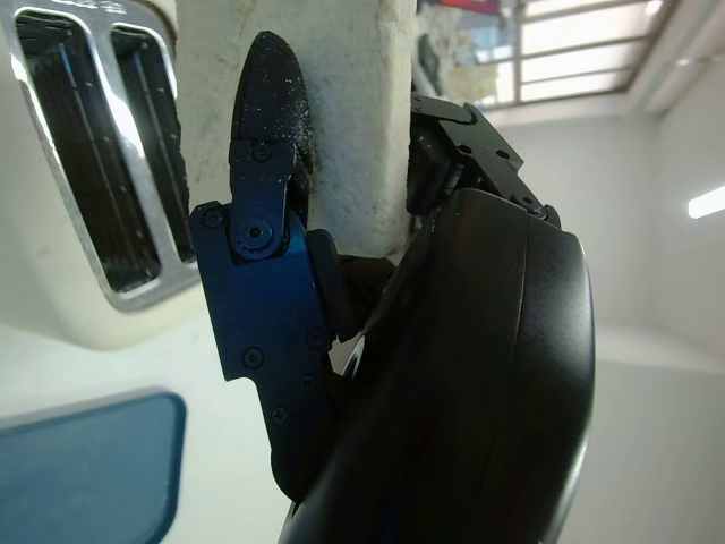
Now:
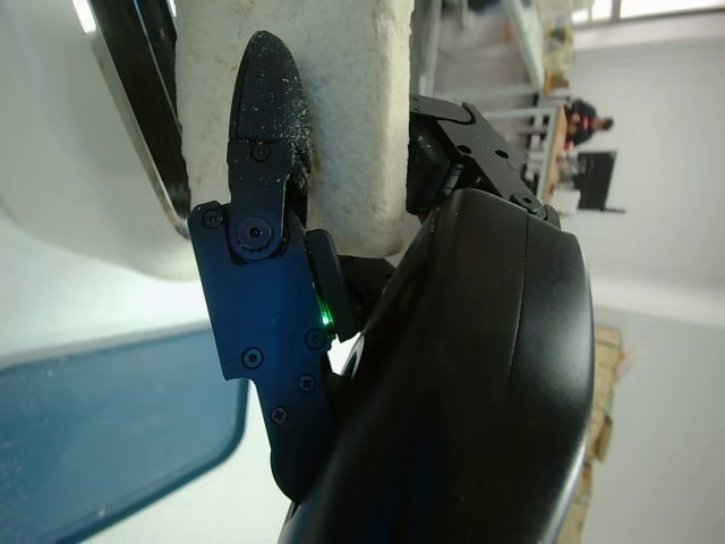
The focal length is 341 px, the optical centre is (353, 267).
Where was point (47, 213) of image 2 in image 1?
out of view
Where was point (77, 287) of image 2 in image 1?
[3, 360]
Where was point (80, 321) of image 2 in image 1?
[4, 395]
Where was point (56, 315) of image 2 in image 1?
out of view
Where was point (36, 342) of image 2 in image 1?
out of view
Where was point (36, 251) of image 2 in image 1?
out of view
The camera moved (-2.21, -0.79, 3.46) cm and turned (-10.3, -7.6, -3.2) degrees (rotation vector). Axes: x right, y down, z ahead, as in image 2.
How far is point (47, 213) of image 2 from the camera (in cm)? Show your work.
Match in image 1: out of view, so can't triangulate
Depth by eye ~ 23.7 cm
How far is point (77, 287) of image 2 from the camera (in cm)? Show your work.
Match in image 1: (3, 360)
Lens distortion: too large to triangulate
Depth by eye ~ 26.1 cm
